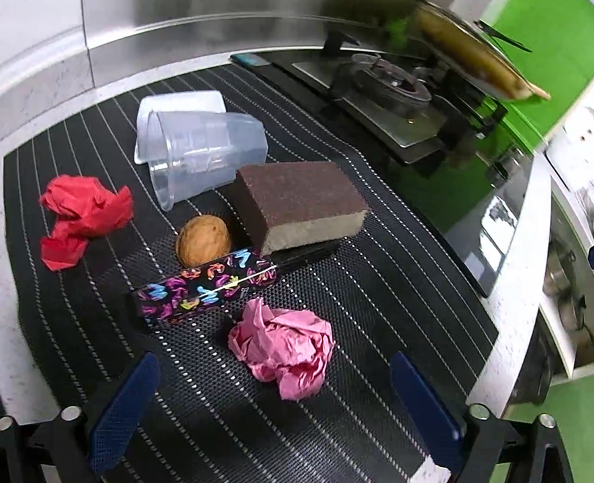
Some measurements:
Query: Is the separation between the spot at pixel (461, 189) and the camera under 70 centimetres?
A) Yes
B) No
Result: A
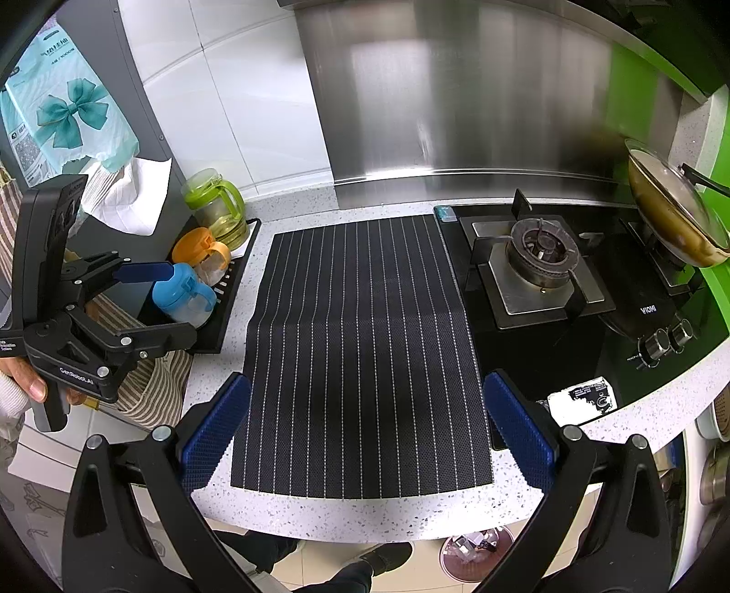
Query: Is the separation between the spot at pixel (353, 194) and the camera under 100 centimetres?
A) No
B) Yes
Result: B
